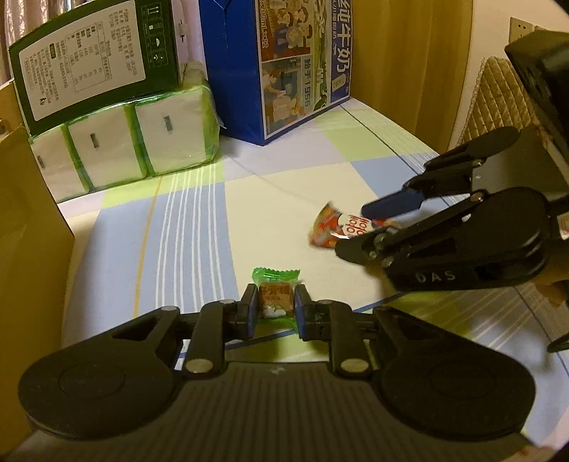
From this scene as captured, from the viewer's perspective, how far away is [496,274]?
0.079 meters

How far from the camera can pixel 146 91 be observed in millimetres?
226

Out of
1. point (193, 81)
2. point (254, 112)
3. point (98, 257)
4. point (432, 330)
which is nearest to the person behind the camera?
point (432, 330)

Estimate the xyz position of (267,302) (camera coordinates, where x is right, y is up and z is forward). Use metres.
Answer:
(-0.005, -0.043, 0.145)

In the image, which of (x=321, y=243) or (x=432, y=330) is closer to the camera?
(x=432, y=330)

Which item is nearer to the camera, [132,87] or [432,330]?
[432,330]

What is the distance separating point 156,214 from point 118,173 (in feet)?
0.306

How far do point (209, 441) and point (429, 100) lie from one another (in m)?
0.820

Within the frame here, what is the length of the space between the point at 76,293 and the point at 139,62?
22.5cm

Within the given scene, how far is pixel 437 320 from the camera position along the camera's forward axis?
0.493 feet

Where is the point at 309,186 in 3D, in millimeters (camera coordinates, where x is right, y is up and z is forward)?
(32, 39, 263)

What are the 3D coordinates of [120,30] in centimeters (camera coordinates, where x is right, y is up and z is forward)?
(-15.3, 19.1, 17.2)

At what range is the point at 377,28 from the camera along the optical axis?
43.4cm

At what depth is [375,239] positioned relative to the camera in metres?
0.159

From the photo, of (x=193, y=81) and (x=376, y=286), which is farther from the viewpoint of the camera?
(x=193, y=81)

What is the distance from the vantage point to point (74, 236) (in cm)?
21.7

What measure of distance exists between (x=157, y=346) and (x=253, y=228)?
6.29 inches

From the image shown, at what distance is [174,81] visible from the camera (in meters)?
0.230

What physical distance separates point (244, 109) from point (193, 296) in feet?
0.777

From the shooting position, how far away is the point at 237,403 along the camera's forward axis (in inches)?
1.87

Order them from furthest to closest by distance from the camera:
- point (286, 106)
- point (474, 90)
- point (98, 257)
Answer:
point (474, 90) → point (286, 106) → point (98, 257)

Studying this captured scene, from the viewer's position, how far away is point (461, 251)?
9.1 centimetres

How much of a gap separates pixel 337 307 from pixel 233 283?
101 millimetres
